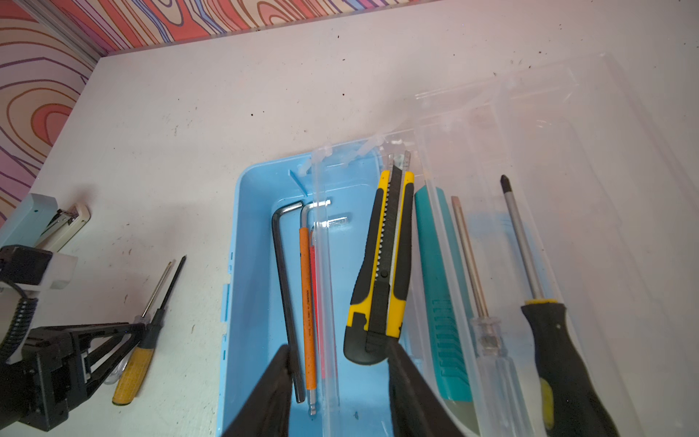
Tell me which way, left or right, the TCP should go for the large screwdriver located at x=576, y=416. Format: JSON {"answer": "right"}
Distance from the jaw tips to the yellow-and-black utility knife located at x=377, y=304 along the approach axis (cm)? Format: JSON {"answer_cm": 6.7}
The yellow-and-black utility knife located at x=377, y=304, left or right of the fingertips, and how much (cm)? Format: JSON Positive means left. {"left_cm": -3.1}
